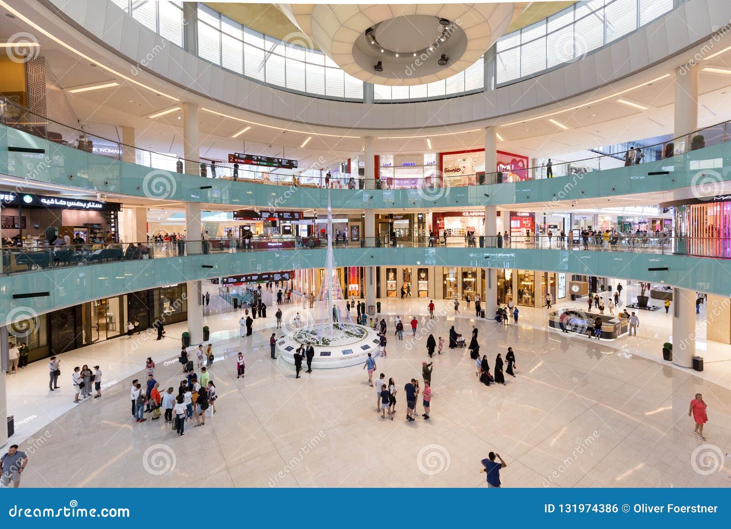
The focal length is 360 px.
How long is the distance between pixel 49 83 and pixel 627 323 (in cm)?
3382

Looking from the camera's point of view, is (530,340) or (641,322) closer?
(530,340)

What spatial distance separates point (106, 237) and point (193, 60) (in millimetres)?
11266

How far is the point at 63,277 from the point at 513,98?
25.1 metres

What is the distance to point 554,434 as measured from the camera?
10.9 metres

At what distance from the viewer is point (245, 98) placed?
2148cm

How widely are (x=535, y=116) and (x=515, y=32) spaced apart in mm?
6108

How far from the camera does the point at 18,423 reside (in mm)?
11828

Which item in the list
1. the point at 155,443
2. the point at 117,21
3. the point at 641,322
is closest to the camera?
the point at 155,443

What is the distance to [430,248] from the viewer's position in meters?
26.4

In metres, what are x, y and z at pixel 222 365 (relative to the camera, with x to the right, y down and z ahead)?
(-6.93, 4.86, 17.41)

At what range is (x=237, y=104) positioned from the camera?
69.4 feet

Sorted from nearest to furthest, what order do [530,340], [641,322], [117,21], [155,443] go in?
[155,443], [117,21], [530,340], [641,322]

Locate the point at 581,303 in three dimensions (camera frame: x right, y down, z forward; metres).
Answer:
(19.16, 3.45, 31.95)

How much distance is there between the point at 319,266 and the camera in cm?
2534

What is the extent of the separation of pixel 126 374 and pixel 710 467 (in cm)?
2106

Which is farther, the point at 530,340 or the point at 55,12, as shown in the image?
the point at 530,340

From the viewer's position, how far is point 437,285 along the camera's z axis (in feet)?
114

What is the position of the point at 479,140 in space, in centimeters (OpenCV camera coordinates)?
(935, -1015, 2952)

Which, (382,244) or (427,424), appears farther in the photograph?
(382,244)

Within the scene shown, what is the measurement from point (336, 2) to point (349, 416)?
13208 mm

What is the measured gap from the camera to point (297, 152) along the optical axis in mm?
34156

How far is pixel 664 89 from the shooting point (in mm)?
18688
